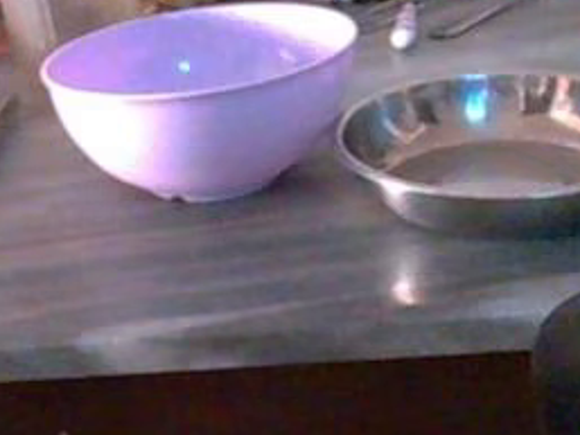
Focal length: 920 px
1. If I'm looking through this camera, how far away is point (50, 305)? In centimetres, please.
About 33.9 cm.
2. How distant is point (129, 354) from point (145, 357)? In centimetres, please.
About 0.6 cm.
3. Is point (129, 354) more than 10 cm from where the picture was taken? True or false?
True.
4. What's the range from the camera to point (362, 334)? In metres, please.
About 0.313 m.
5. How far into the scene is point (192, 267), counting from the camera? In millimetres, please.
About 357 mm.
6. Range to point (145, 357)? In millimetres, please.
About 317 mm.
